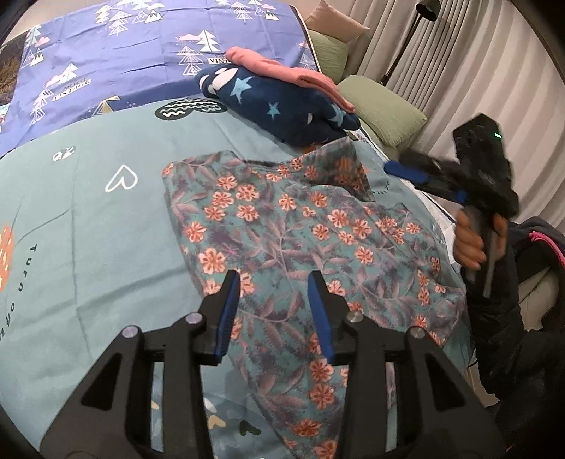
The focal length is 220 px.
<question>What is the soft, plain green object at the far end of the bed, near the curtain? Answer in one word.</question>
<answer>Pillow</answer>
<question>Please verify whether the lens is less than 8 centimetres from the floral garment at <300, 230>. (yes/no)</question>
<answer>no</answer>
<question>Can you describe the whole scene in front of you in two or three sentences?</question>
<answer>A grey floral garment with orange-red flowers is spread out on a bed with a grey-green printed sheet, and my two dark gripper fingers are in the foreground. Behind it are a folded coral cloth on top of a navy star-patterned one, a lavender printed fabric, and some green pillows near a curtain. On the right, a person in dark clothing is holding another black gripper device.</answer>
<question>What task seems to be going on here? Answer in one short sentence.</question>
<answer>Clothes seem to be being folded on a bed.</answer>
